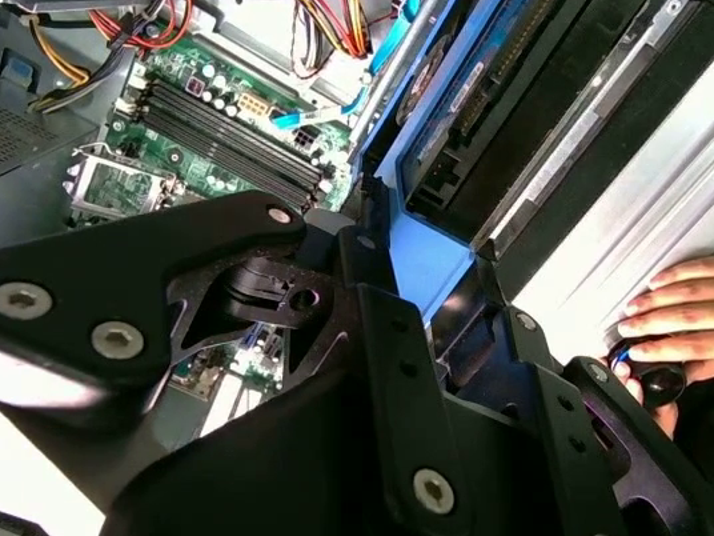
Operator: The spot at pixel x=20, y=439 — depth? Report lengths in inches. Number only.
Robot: 2.5
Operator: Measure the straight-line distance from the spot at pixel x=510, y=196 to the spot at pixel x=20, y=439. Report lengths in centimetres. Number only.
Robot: 13.2
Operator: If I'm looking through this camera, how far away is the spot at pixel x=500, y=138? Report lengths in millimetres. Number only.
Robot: 151
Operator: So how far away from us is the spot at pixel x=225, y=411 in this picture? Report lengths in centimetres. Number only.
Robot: 44.9
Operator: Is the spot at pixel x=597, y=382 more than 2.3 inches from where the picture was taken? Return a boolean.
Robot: True
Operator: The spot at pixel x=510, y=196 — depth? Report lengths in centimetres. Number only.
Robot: 15.5
